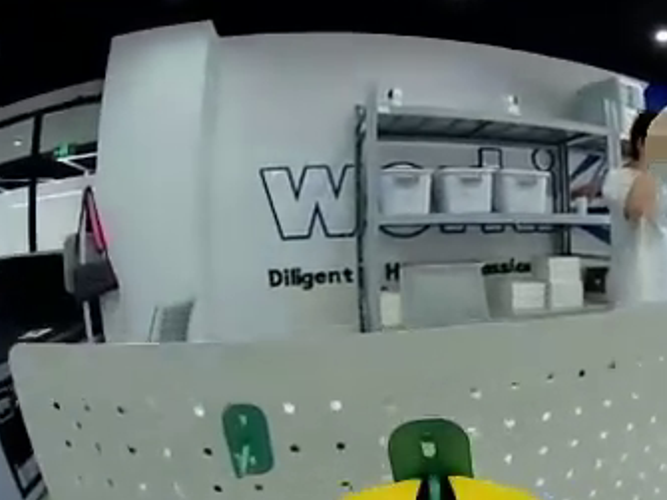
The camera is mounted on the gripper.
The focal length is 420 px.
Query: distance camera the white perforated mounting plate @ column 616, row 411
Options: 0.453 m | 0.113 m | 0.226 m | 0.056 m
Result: 0.226 m
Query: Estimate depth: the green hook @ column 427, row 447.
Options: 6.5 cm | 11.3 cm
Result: 11.3 cm
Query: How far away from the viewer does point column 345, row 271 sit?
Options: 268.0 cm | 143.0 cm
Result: 268.0 cm
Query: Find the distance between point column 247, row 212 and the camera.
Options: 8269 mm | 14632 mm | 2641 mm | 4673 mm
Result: 2641 mm
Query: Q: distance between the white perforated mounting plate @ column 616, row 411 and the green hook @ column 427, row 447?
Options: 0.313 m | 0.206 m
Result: 0.206 m
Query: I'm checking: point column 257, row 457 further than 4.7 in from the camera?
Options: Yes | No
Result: Yes
